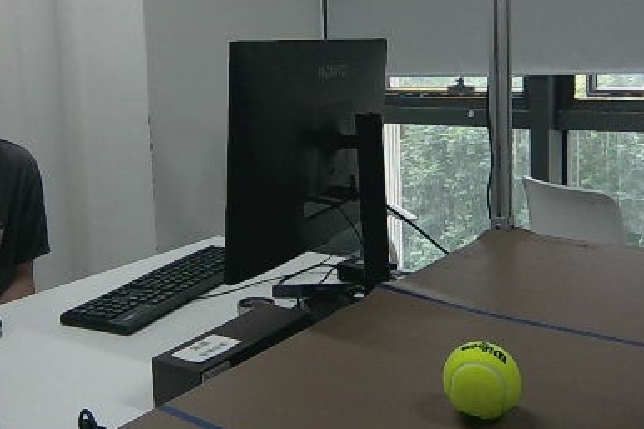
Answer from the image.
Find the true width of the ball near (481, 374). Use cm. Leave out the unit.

6.7

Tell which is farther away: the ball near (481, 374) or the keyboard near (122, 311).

keyboard

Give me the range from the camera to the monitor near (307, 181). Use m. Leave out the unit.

1.151

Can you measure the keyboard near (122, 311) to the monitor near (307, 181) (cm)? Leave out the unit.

37.6

